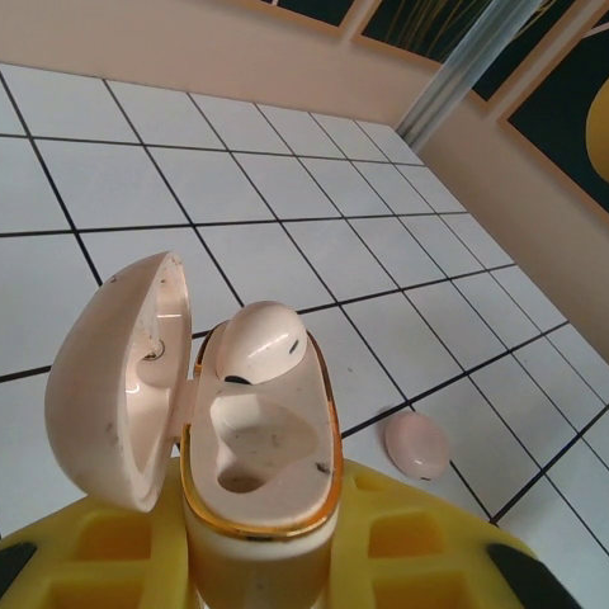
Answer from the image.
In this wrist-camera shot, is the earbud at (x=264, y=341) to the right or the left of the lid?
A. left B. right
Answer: B.
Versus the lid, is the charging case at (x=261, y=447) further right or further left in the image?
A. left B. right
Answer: B.
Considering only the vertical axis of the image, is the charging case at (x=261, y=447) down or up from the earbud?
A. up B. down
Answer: B.
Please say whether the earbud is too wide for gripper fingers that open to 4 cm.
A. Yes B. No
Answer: B.
